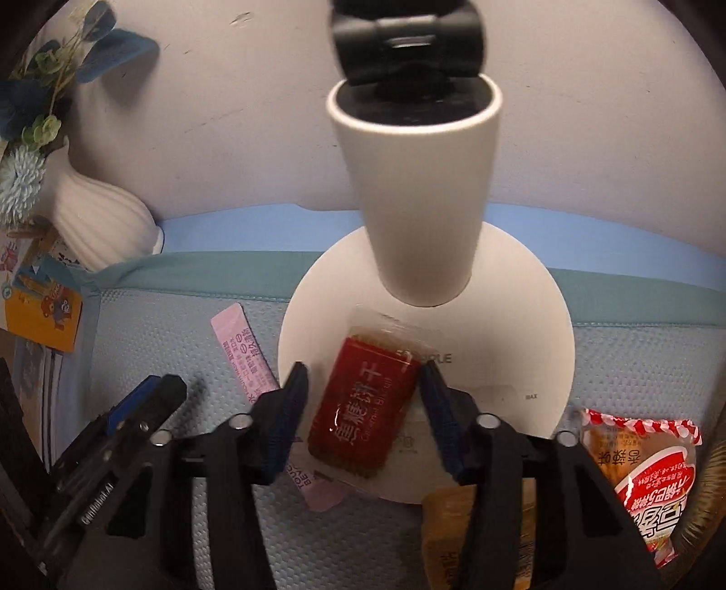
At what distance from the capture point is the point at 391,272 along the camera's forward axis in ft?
0.371

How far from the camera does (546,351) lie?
11.2 centimetres

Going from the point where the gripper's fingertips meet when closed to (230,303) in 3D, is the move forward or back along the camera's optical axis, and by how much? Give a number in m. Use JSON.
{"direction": "forward", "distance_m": 0.047}

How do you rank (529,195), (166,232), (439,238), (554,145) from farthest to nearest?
(166,232), (529,195), (554,145), (439,238)

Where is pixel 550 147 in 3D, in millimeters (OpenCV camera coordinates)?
(106, -86, 115)

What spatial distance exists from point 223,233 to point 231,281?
0.060 meters

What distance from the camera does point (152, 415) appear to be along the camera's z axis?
0.335 feet

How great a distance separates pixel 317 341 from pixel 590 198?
20.0 cm

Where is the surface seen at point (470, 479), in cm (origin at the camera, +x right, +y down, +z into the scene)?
(3.1, 5.2, 6.4)

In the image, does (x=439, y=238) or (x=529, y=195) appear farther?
(x=529, y=195)

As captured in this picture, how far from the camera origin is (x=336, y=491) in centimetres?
12.0

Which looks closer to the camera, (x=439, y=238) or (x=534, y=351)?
(x=439, y=238)

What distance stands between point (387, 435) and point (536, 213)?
0.169 metres

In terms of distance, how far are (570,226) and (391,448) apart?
0.598ft

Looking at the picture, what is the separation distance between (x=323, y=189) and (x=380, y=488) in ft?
0.630

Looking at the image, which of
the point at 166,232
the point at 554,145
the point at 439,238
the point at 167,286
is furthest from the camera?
the point at 166,232

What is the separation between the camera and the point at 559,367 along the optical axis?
107mm

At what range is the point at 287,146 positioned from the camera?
0.159 metres

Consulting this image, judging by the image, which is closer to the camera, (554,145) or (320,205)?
(554,145)

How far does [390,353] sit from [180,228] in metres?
0.248

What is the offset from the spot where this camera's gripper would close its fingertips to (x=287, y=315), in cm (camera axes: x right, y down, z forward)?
(-4.2, -2.8, 1.8)

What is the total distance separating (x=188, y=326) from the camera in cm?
17.8

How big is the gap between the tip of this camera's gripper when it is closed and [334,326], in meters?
0.029

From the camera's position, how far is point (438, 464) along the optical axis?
106 millimetres

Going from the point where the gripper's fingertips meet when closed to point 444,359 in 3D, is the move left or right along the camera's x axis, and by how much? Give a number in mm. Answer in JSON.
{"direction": "right", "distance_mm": 36}

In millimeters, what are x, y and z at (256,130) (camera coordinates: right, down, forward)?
(-68, -107, 146)

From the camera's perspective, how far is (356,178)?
68 millimetres
